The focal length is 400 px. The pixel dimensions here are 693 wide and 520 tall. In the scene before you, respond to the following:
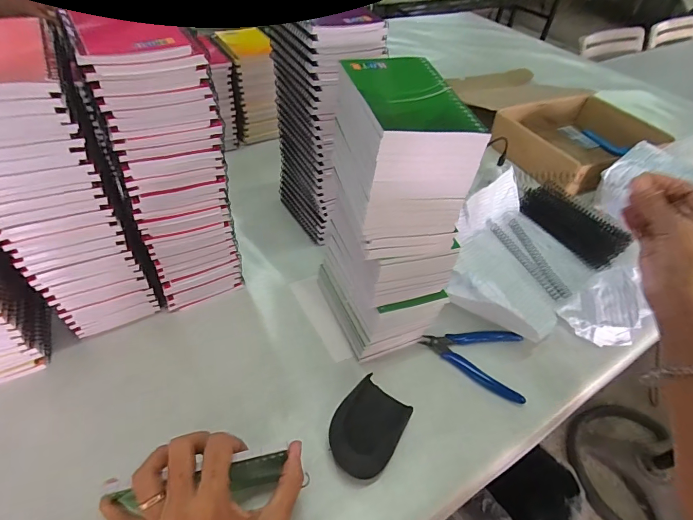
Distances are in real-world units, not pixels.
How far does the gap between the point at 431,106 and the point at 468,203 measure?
327 mm

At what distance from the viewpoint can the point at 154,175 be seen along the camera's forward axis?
0.373 m

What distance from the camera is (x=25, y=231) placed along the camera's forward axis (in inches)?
13.37

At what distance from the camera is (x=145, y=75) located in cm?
31.7

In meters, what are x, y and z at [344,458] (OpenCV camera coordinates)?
(-0.002, 0.181, 0.364)

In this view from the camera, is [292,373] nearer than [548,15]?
Yes

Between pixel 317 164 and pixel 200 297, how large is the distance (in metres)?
0.218

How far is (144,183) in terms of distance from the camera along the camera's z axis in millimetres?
372

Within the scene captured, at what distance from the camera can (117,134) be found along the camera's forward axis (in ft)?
1.094

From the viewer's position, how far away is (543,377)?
464 mm

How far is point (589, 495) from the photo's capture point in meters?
1.074

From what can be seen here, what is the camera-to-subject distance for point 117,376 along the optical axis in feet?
1.396

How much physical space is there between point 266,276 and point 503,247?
35.2cm

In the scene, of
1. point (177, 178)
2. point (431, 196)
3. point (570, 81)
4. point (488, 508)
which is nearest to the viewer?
point (431, 196)

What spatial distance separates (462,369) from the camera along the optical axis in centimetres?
44.6

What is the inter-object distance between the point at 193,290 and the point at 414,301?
0.869 feet

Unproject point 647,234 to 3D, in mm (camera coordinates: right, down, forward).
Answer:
(287, -25, 380)

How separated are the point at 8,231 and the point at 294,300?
290mm

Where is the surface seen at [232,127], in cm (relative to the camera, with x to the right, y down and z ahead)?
(-19.9, -23.0, 69.2)

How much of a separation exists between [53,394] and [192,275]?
178 millimetres

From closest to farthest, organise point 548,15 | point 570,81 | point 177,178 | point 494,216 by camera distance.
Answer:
point 177,178, point 494,216, point 570,81, point 548,15

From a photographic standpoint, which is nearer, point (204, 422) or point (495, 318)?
point (204, 422)

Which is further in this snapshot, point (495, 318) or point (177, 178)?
point (495, 318)
